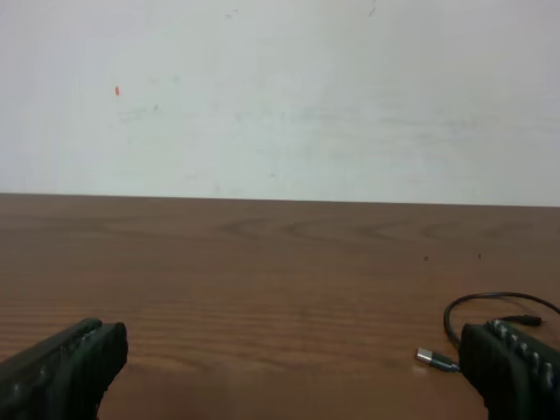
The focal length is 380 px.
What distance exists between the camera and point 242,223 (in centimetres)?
56.0

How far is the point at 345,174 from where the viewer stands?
619 millimetres

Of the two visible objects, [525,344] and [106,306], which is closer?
[525,344]

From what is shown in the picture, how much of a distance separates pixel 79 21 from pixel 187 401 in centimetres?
49.8

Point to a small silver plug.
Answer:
(426, 357)

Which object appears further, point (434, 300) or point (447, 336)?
point (434, 300)

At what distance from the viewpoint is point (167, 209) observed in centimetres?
59.2

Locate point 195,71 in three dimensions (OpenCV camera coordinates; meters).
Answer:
(-0.120, -0.198, 0.546)

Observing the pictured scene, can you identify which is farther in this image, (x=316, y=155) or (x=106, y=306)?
(x=316, y=155)

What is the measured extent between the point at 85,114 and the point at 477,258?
59.0cm

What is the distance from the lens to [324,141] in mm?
595

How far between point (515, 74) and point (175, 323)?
23.31 inches

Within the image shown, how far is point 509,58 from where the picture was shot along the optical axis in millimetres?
551

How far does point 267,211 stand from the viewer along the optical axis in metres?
0.600

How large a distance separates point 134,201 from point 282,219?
0.791 ft

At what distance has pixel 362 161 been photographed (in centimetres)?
61.1

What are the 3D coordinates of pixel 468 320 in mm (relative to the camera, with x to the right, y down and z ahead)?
(196, 115, 383)

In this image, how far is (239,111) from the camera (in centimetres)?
57.2
